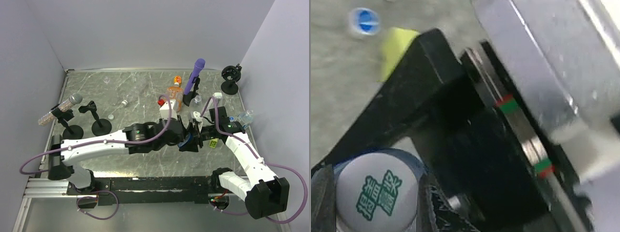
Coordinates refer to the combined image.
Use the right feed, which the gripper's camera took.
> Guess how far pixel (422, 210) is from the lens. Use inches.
4.2 inches
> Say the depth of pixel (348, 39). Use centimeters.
42.4 centimeters
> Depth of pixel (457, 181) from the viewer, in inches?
7.3 inches
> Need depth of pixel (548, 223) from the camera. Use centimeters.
13.9 centimeters
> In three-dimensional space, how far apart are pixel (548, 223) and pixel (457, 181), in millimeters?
55 millimeters
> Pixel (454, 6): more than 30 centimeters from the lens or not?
yep
